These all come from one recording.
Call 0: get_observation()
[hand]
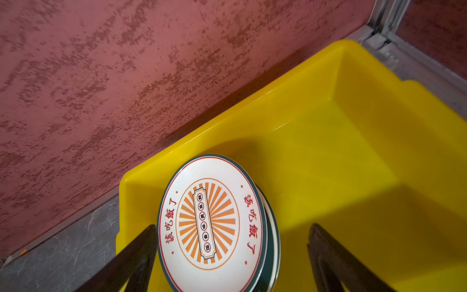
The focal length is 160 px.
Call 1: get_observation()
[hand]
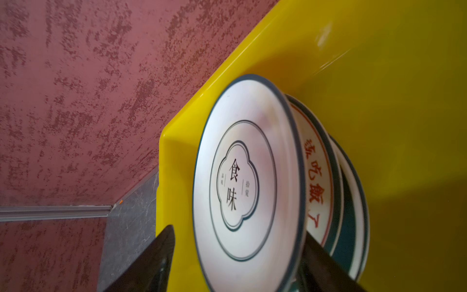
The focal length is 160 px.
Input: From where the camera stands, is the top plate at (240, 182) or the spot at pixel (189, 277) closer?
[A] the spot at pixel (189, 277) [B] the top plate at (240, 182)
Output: [B] the top plate at (240, 182)
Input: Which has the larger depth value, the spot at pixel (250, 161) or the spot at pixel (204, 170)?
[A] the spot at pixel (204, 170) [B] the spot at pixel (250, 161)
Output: [A] the spot at pixel (204, 170)
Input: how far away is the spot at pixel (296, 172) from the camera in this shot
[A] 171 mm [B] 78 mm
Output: [B] 78 mm
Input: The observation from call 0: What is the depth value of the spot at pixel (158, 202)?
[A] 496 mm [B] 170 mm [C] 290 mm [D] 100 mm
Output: [C] 290 mm
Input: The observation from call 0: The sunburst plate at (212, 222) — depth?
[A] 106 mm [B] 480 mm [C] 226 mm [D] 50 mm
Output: [C] 226 mm
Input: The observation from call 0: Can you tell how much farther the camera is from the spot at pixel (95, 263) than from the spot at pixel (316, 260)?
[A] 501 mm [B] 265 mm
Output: [B] 265 mm
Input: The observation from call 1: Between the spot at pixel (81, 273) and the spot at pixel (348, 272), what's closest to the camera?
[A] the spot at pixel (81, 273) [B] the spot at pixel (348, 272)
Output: [B] the spot at pixel (348, 272)
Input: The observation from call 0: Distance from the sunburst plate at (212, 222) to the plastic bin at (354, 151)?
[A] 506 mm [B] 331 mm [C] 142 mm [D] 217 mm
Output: [D] 217 mm
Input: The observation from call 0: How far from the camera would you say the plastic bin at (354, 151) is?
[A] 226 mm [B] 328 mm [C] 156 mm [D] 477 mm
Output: [A] 226 mm
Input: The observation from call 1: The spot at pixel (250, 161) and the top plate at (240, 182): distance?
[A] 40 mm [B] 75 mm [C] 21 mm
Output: [C] 21 mm
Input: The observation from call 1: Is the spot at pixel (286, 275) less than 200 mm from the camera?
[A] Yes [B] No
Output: [A] Yes
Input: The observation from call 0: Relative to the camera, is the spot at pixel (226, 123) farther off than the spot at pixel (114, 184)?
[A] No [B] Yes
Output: [A] No
